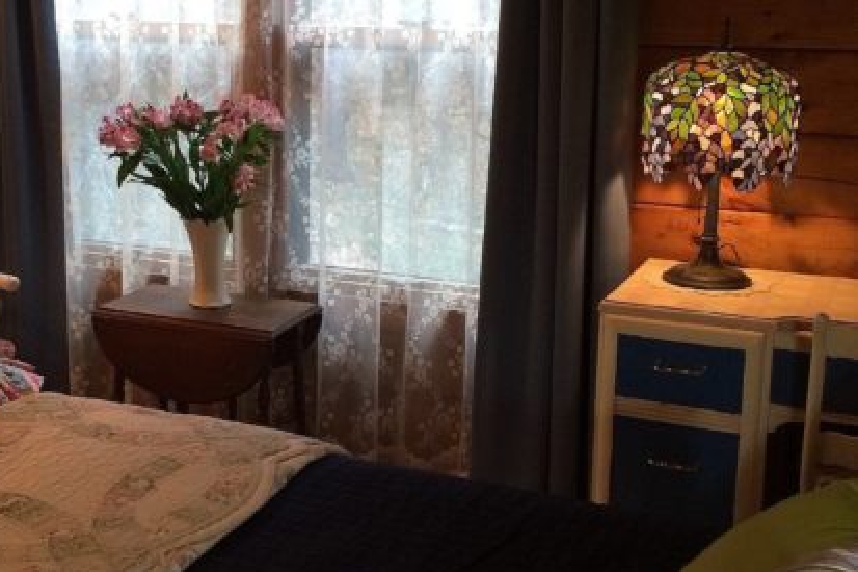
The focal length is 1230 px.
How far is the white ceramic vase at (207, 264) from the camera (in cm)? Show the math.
Edge pixels: (206, 221), (211, 308)
Physical size ≈ 21.9 cm
Apparent size = √((211 − 206)² + (308 − 221)²) = 87 px
Depth = focal length × physical size ÷ apparent size = 1230 × 21.9 ÷ 87 = 309.6 cm
